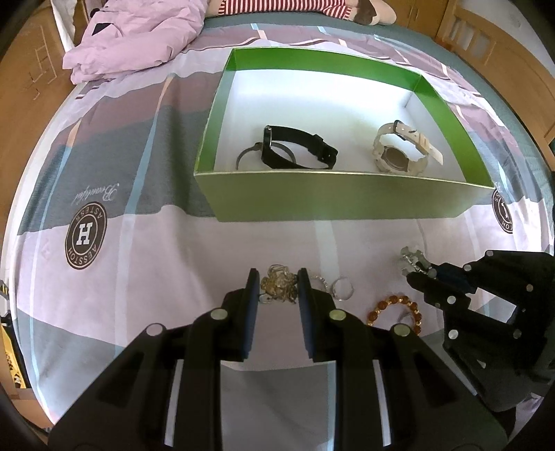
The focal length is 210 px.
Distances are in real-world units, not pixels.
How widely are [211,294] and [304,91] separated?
0.264 metres

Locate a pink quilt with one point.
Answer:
[135,34]

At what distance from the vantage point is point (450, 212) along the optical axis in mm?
174

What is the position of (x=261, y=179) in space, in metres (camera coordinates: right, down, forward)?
(-0.009, -0.024, 0.122)

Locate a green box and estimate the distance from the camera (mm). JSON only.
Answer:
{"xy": [340, 199], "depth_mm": 147}

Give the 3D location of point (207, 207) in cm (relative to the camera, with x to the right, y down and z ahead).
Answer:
(-6.2, -1.2, 18.2)

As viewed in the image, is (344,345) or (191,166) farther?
(191,166)

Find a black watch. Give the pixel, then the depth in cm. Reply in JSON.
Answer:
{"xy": [295, 152], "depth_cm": 20.9}

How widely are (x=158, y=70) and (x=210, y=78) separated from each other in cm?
15.5

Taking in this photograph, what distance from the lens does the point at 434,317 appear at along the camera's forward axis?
0.146m

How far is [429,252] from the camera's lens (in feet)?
0.564

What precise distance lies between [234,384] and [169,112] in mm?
300

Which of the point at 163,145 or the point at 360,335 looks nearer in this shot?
the point at 360,335

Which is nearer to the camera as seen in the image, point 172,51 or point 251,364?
point 251,364

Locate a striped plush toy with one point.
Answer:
[305,7]

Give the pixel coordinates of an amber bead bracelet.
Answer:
(395, 308)

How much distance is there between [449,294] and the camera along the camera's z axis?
111 mm

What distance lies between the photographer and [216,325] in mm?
71

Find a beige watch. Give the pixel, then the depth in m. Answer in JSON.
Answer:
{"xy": [402, 152], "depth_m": 0.196}

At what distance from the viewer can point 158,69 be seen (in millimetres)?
303

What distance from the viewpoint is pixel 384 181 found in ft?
0.407

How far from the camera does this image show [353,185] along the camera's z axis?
0.427 feet

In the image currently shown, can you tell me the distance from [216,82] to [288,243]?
0.883 feet
